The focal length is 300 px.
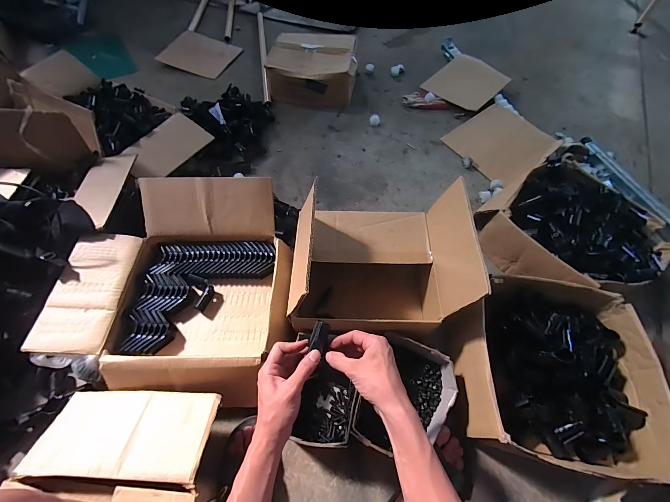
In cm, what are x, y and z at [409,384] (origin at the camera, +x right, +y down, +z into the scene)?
(16.3, 29.2, 64.5)

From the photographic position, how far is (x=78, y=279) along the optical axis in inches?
24.90

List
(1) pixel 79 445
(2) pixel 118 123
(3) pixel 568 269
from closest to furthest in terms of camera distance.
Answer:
(1) pixel 79 445 < (3) pixel 568 269 < (2) pixel 118 123

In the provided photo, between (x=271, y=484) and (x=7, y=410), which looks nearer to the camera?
(x=271, y=484)

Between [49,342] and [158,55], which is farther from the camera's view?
[158,55]

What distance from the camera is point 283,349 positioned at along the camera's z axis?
1.465 ft

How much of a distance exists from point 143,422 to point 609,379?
34.50 inches

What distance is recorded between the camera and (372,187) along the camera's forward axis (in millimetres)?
952

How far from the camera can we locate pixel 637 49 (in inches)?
51.38

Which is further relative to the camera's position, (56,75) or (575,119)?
(575,119)

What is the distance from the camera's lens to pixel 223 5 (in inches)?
61.83

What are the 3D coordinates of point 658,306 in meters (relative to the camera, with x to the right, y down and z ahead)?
(0.777, 0.134, 0.711)

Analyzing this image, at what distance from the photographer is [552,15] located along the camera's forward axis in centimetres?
150.9

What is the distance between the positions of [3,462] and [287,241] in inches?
28.12

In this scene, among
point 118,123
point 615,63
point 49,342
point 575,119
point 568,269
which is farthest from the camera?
point 615,63

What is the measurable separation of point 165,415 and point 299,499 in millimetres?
297

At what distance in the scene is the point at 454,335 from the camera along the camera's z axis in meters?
0.671

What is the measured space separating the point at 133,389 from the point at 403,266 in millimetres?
644

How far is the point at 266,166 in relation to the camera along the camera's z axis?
100.0cm

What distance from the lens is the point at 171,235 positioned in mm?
711

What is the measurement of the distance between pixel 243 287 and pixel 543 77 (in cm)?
147.6

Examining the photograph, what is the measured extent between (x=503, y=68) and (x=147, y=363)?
65.75 inches

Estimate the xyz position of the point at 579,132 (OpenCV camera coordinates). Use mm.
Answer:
(881, -429, 1068)
